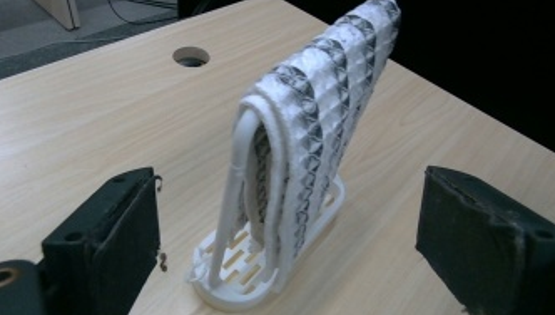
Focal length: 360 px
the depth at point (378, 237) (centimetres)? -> Roughly 34.6 cm from the viewpoint.
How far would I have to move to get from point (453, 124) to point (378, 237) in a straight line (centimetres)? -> About 22.9 cm, straight-line.
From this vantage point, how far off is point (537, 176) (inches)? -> About 17.6 in.
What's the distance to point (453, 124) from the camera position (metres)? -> About 0.487 m from the camera.
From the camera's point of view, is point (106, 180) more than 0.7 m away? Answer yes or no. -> no
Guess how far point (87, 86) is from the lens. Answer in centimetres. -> 41.1 cm, roughly.
